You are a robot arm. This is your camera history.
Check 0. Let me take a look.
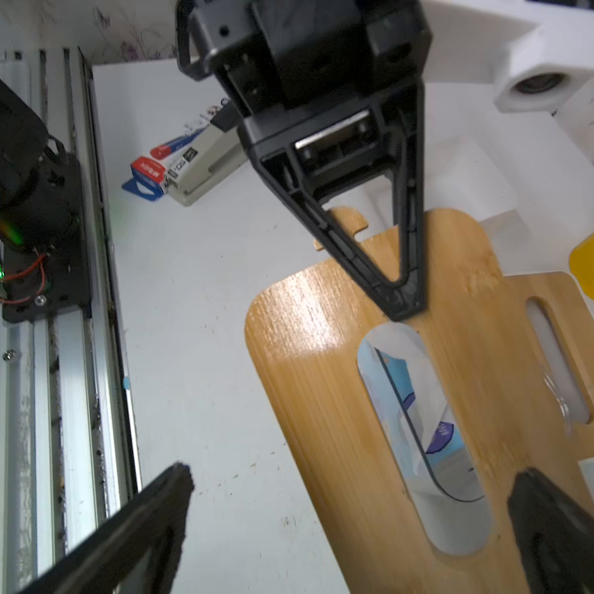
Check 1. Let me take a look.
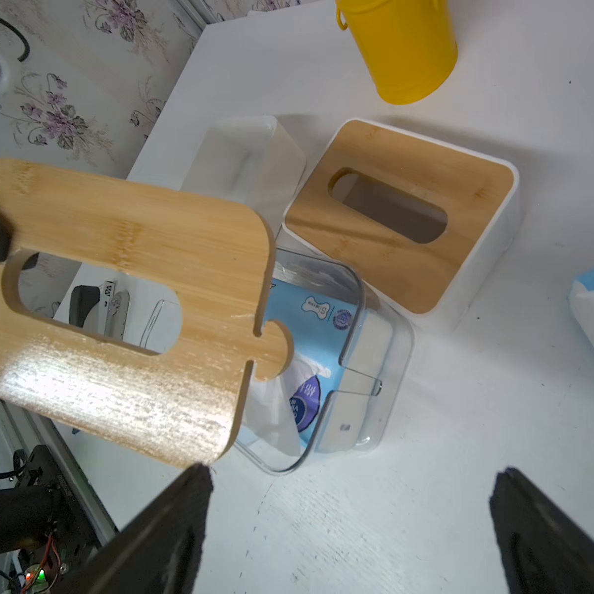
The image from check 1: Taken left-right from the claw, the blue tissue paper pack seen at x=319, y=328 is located 2 centimetres to the left.
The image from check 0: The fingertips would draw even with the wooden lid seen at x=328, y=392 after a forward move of 4 centimetres.
